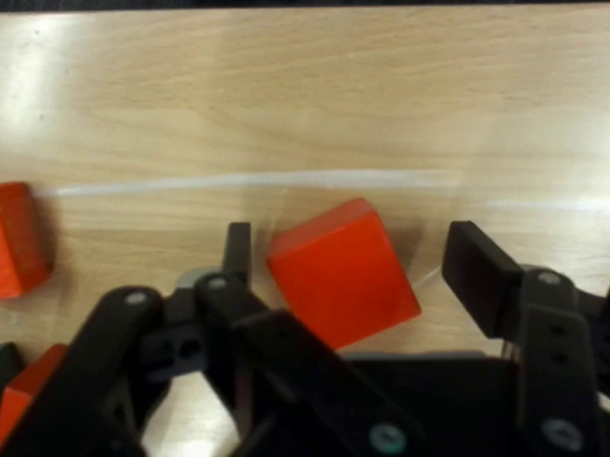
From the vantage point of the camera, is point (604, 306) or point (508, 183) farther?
point (508, 183)

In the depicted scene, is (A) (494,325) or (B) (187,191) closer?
(A) (494,325)

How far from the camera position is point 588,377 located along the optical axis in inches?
3.29

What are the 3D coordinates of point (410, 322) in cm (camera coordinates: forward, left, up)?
(17.7, -3.9, -3.5)

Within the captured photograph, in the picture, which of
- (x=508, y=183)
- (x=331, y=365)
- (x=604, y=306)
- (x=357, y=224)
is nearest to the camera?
(x=331, y=365)

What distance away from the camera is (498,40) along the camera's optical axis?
0.160 metres

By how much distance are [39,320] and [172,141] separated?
0.090 metres

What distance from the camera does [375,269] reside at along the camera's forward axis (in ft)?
0.477

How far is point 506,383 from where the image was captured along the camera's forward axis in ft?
0.276

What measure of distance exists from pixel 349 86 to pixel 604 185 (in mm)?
94

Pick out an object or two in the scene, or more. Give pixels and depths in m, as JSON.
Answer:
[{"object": "red-orange block", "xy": [344, 278], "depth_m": 0.146}]

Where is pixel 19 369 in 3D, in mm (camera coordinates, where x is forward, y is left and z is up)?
(181, 115, -57)

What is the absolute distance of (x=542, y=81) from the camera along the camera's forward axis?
0.531 ft

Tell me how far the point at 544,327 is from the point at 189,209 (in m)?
0.120

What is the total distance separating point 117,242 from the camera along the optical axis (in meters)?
0.173

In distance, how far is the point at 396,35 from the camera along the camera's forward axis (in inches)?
6.30

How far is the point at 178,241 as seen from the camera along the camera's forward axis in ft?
0.566

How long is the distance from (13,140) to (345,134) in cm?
12.3
